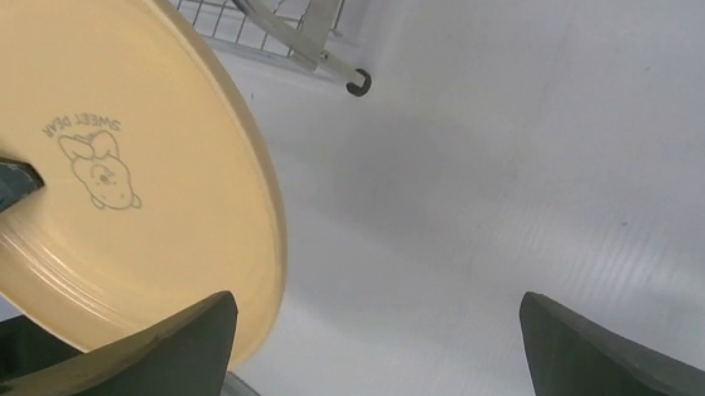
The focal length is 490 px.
Query: Say the depth of the dish rack at 249,3.
Result: 31.9 cm
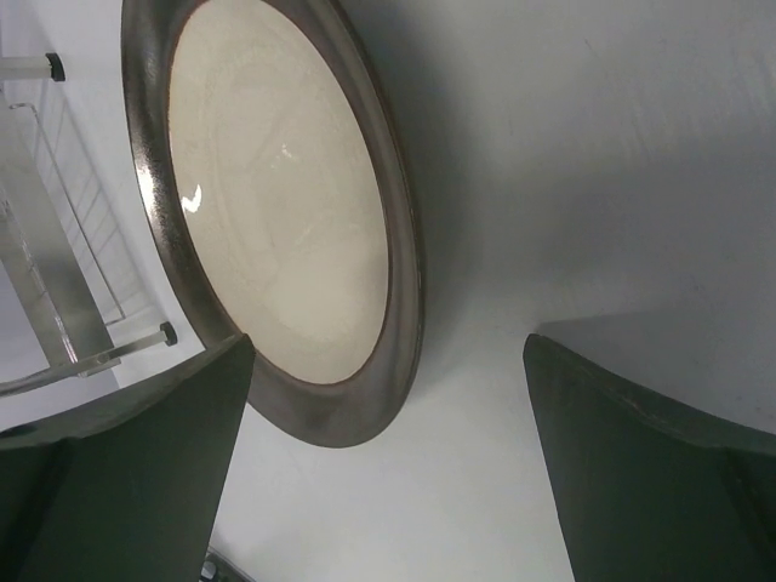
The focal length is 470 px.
Query: Say the depth of the grey plate at 346,412.
Result: 20.3 cm
